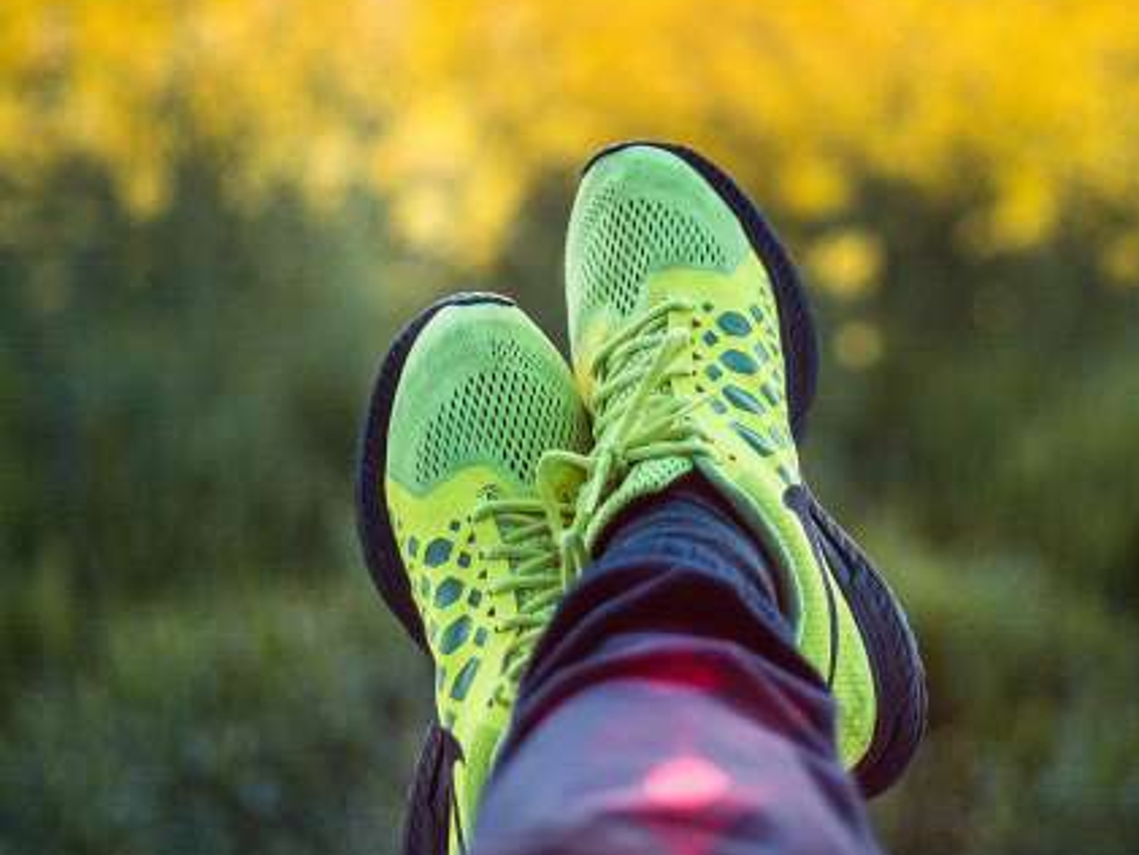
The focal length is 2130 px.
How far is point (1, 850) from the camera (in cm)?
104.7
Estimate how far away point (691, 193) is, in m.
1.039
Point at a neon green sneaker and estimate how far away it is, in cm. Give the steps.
Location: (729, 415)
Endpoints: (604, 155), (896, 777)
Size in the image = sqrt((896 - 604)**2 + (777 - 155)**2) = 687 px
Actual size ~ 30.1 cm
Depth = focal length * actual size / size in the image = 2130 * 30.1 / 687 = 93.3 cm
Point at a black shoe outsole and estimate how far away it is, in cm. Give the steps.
Location: (826, 528)
Endpoints: (685, 144), (913, 756)
Size in the image = sqrt((913 - 685)**2 + (756 - 144)**2) = 653 px
Actual size ~ 26.2 cm
Depth = focal length * actual size / size in the image = 2130 * 26.2 / 653 = 85.5 cm
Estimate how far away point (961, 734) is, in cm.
113.7
